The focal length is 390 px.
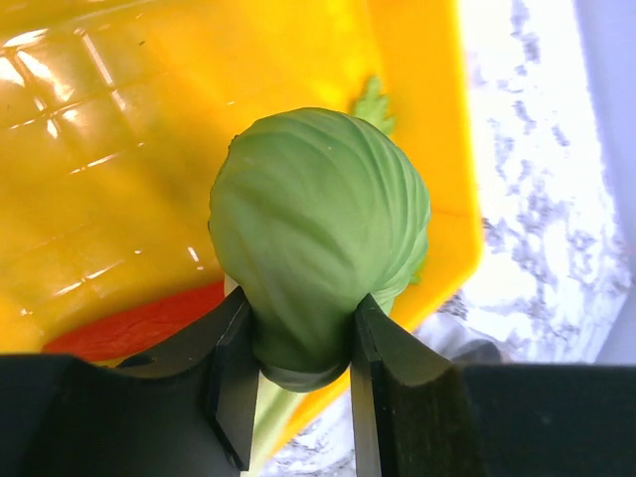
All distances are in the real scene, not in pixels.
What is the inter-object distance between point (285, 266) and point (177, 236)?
0.13 metres

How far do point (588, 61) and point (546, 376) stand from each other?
0.57 meters

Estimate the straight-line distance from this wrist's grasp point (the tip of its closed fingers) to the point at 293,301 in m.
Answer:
0.04

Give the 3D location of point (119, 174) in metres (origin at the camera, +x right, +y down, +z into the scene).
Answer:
(-0.100, -0.034, 0.193)

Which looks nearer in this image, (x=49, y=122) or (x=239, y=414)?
(x=239, y=414)

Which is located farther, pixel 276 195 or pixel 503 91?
pixel 503 91

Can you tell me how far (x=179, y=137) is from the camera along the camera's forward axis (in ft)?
0.67

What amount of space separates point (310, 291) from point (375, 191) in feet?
0.12

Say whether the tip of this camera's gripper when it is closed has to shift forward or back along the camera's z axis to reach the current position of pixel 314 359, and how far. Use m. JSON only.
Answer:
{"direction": "back", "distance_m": 0.034}

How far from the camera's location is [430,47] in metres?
0.24

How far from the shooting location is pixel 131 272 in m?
0.21

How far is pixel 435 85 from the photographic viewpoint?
24.9 centimetres

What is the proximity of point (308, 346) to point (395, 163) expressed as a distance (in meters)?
0.06

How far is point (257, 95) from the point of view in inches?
8.87

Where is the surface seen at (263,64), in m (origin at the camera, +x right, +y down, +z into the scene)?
(-0.033, -0.103, 0.222)

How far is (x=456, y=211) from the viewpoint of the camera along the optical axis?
291 millimetres

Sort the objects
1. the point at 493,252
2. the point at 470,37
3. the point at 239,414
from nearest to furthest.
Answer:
the point at 239,414 < the point at 470,37 < the point at 493,252

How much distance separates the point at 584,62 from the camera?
18.12 inches

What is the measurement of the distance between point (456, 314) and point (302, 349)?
34.8cm

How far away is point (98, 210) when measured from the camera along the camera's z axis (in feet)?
0.63

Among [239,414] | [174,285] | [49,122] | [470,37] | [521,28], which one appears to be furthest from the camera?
[521,28]

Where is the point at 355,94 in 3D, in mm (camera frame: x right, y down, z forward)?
(24, -101, 265)

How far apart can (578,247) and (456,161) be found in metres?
0.45

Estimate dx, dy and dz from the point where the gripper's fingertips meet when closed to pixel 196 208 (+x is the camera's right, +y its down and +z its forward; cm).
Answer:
(-6.4, -3.9, 7.1)

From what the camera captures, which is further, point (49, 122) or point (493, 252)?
point (493, 252)

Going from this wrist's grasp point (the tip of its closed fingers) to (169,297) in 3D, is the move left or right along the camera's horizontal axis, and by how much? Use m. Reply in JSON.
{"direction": "left", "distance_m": 0.077}

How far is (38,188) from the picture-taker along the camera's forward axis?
0.573 ft
